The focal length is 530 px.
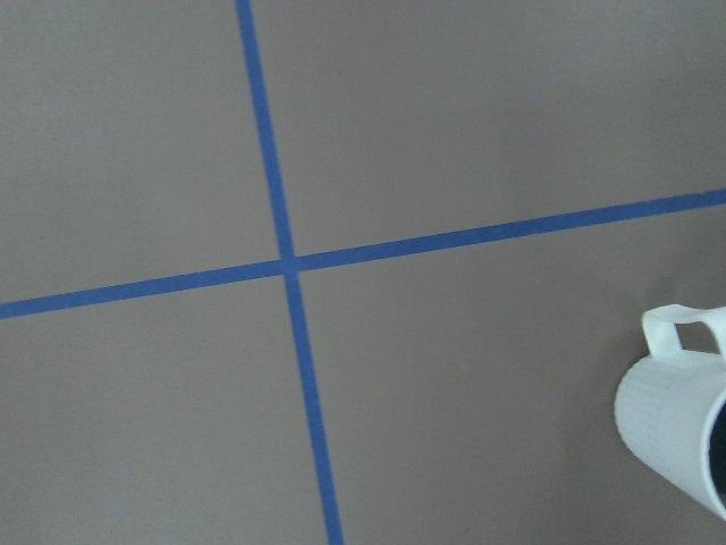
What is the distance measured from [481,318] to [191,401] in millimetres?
196

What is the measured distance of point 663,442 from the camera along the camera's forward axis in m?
0.28

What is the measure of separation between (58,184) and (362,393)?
0.24m

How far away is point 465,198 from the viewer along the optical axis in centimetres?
34.1

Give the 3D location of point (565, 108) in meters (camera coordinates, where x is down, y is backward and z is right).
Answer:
(-0.108, -0.340, 0.130)

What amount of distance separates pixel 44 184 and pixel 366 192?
0.705 feet

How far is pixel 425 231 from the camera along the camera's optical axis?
34.1 centimetres

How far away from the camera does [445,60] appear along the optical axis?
34.4 cm

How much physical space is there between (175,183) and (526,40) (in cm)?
24.8

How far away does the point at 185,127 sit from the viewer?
348 millimetres

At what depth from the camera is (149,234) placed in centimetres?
34.7

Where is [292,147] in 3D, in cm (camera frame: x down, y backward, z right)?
(-8.4, -34.6, -4.7)

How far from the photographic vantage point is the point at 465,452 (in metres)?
0.34

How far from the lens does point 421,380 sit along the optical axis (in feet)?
1.11

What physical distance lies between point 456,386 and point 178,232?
207 millimetres

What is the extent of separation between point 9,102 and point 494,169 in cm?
32.6

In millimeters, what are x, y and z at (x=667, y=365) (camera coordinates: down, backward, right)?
(52, -307, 177)

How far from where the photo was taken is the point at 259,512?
0.34 m
